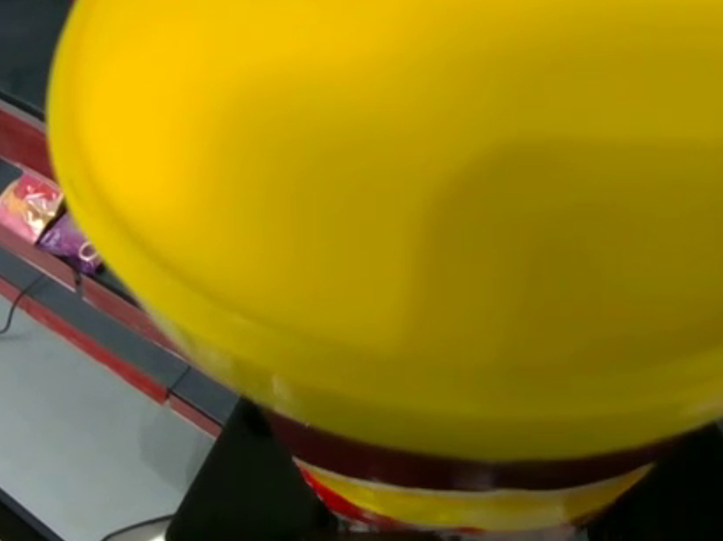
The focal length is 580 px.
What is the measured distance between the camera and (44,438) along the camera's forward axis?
125.0cm

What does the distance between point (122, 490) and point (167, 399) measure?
0.671 ft

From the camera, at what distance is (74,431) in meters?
1.24

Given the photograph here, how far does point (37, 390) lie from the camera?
129.6 centimetres

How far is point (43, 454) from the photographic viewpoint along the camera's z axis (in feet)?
4.05

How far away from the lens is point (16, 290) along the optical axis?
1351 mm

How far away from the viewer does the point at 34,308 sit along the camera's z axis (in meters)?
1.33

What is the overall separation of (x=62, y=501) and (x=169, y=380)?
1.058 feet

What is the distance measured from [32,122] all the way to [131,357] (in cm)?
90.7

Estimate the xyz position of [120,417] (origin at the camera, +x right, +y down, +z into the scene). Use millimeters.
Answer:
(-501, 309, 1238)

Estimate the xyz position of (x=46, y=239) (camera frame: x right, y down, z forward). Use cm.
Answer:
(-45.5, -4.3, 87.5)

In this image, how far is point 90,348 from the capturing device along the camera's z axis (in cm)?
126.9

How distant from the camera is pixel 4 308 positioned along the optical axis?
1398 mm

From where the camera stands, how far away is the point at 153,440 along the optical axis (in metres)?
1.21

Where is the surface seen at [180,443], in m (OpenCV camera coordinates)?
(-0.366, 0.353, 1.194)
